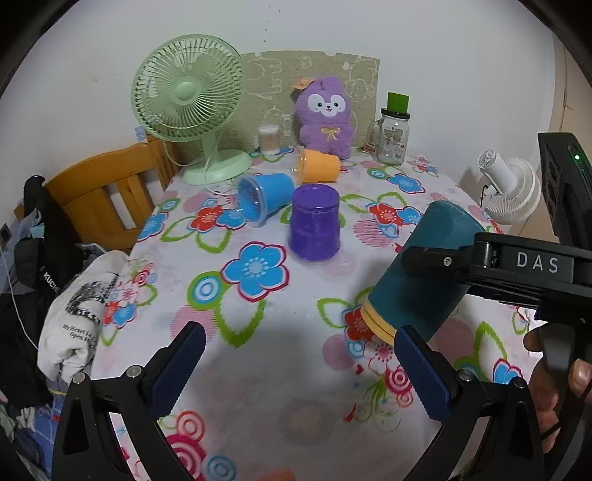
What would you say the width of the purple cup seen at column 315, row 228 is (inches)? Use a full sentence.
Measured across, the purple cup seen at column 315, row 228 comes to 2.2 inches.
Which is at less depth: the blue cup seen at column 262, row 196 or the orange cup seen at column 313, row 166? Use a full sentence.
Between the blue cup seen at column 262, row 196 and the orange cup seen at column 313, row 166, the one that comes first in depth is the blue cup.
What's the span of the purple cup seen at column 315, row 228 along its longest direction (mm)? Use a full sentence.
Physically, the purple cup seen at column 315, row 228 is about 93 millimeters in length.
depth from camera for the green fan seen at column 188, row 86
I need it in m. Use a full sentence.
In this image, the depth of the green fan seen at column 188, row 86 is roughly 0.263 meters.
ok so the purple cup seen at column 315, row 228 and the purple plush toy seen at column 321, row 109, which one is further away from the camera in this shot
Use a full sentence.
Of the purple cup seen at column 315, row 228 and the purple plush toy seen at column 321, row 109, the one with the larger depth is the purple plush toy.
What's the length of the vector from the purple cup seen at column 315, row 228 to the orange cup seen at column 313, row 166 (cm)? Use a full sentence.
The real-world distance between the purple cup seen at column 315, row 228 and the orange cup seen at column 313, row 166 is approximately 19.1 centimeters.
